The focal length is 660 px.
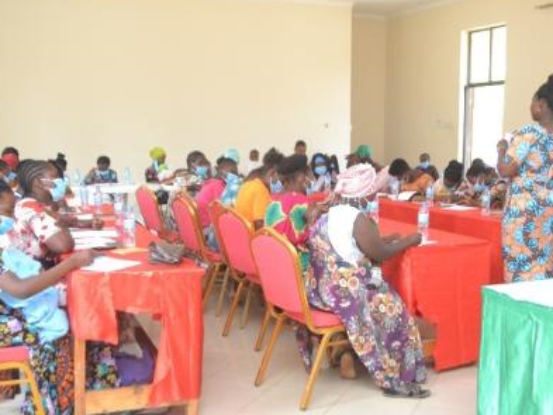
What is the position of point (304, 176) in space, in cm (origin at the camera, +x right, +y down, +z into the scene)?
(17, -19, 408)

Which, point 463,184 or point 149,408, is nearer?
point 149,408

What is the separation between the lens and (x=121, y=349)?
3361 millimetres

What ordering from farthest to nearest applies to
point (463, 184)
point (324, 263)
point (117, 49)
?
point (117, 49)
point (463, 184)
point (324, 263)

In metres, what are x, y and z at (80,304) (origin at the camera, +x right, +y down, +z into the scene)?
(-0.80, 0.40, 2.86)

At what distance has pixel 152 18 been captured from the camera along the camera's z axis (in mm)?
9934

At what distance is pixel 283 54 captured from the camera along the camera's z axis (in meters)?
10.5

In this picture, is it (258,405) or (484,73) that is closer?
(258,405)

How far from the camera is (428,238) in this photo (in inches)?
150

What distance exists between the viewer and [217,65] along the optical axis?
10277mm

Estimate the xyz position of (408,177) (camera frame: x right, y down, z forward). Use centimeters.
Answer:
(141, -31, 699)

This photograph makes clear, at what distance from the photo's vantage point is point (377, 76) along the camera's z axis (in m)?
12.2

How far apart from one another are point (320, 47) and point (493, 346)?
28.8 feet

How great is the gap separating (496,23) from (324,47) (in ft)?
9.21

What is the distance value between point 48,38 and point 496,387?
28.7 ft

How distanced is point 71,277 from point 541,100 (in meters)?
2.60

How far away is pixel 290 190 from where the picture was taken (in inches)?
163

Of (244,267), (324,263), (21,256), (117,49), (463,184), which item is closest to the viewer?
(21,256)

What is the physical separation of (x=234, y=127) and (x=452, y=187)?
200 inches

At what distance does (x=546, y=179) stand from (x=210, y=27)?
7503mm

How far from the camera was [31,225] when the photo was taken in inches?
125

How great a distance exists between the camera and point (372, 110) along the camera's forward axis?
12.2 metres

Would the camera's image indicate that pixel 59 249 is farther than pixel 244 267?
No
